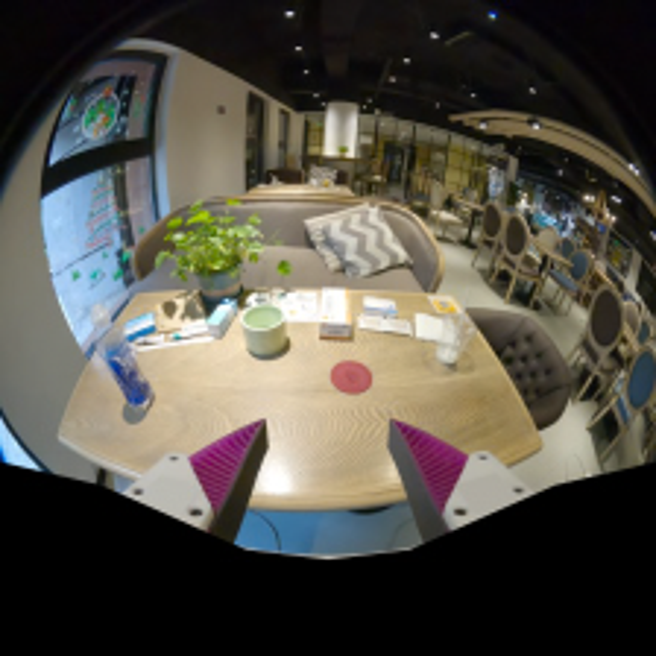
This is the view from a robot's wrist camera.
The pale green cup located at <267, 332> and the blue bottle located at <127, 376> are 0.316 meters apart.
Comparing the round wooden table located at <294, 411> with pixel <379, 212>, the nearer to the camera is the round wooden table located at <294, 411>.
From the viewpoint of this photo, the leafy green plant located at <206, 247> is 0.574 meters away.
